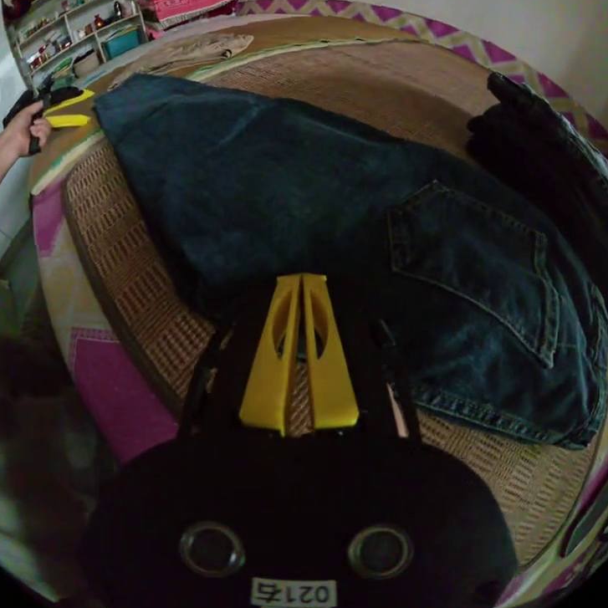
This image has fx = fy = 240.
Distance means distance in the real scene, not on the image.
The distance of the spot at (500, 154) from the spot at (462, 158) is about 2.5 inches.
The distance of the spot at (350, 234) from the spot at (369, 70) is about 22.1 inches.
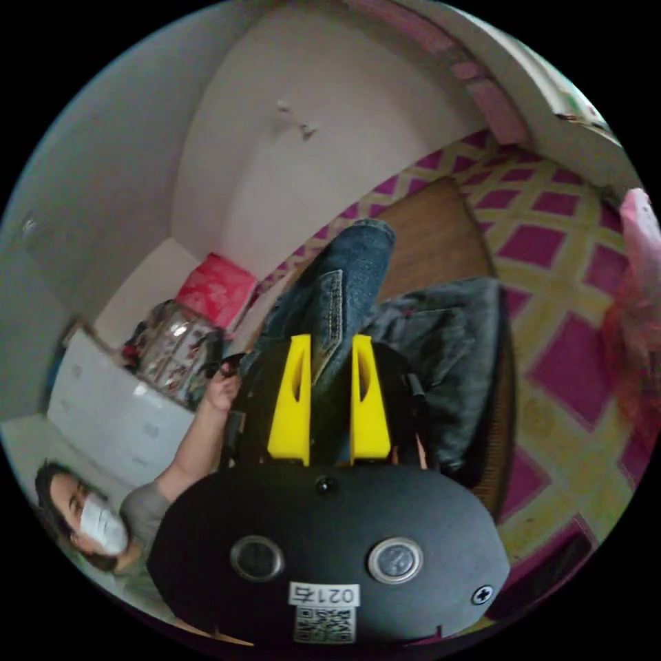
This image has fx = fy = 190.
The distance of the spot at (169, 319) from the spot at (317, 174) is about 105.8 inches.
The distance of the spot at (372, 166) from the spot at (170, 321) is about 121.5 inches.
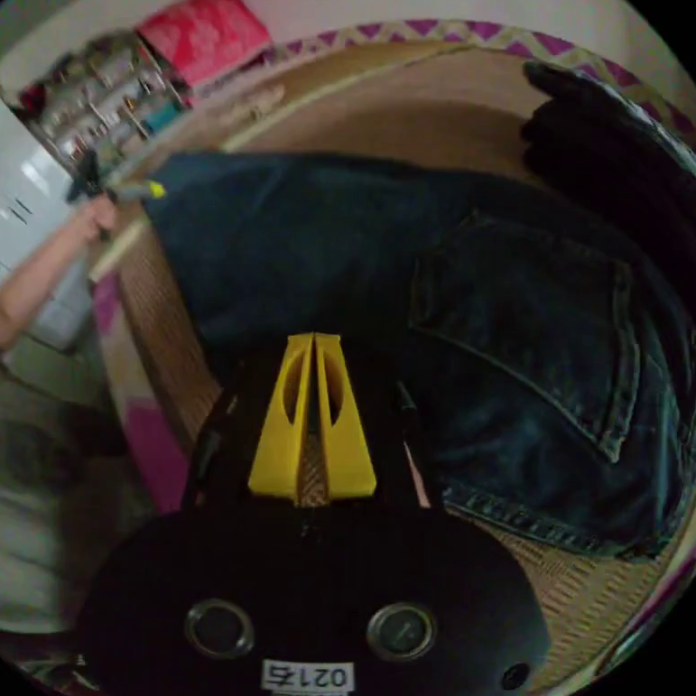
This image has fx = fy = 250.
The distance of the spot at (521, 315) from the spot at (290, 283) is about 7.5 inches.
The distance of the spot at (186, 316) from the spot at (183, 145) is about 27.5 inches.
